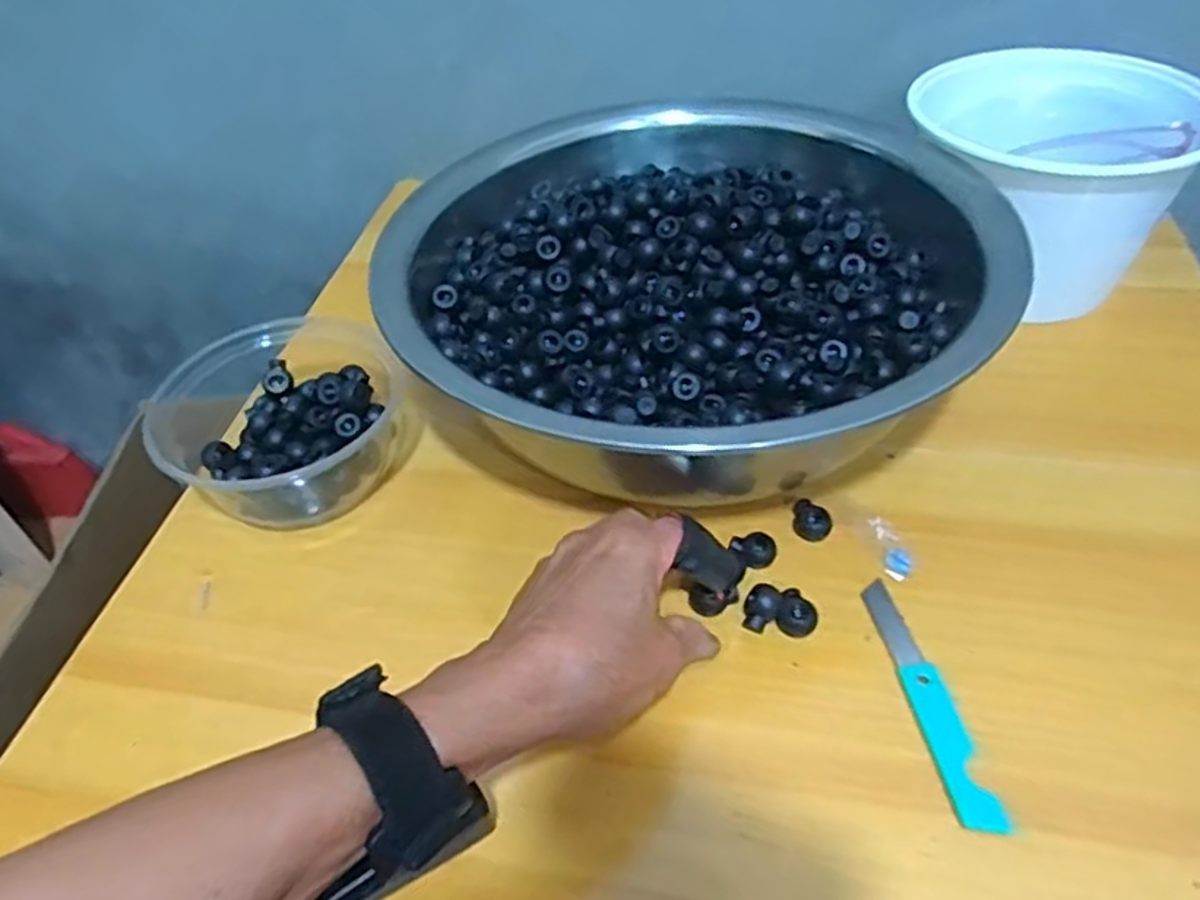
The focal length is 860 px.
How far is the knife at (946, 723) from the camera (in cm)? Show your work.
Edges: (872, 582), (990, 833)
Actual size across the view ≈ 11.9 cm
Size in the image = sqrt((990 - 872)^2 + (833 - 582)^2) = 277 px
Distance = focal length * actual size / size in the image = 860 * 11.9 / 277 = 36.9 cm
